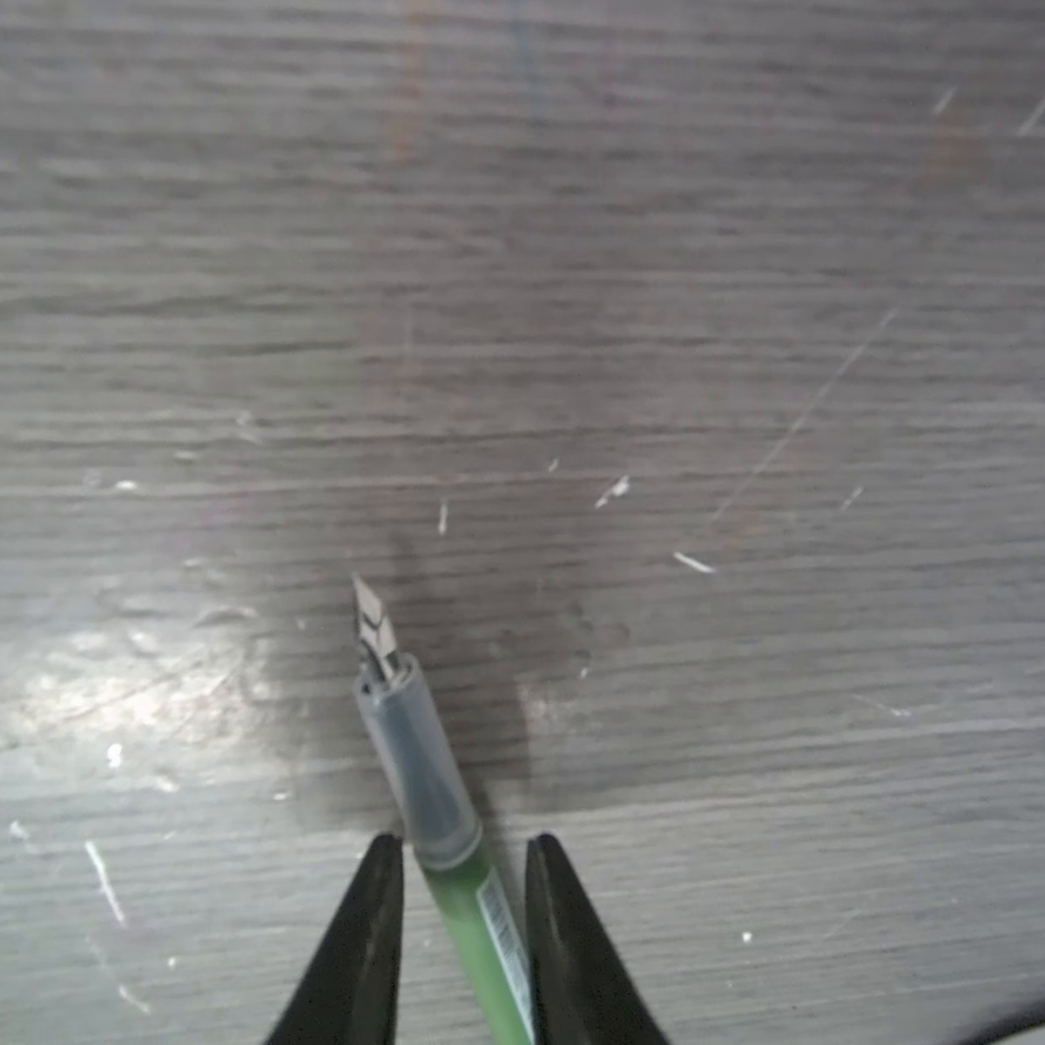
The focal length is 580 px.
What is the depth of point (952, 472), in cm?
9.2
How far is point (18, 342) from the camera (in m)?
0.073
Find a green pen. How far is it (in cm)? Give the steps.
Position in the image: (393, 694)
Edge pixels: (405, 825), (470, 799)
Span in the image = √((470 - 405)² + (825 - 799)²) = 70 px
Real span ≈ 1.1 cm
Distance from the camera = focal length × real span / span in the image = 580 × 1.1 / 70 = 9.1 cm
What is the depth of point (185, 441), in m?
0.079
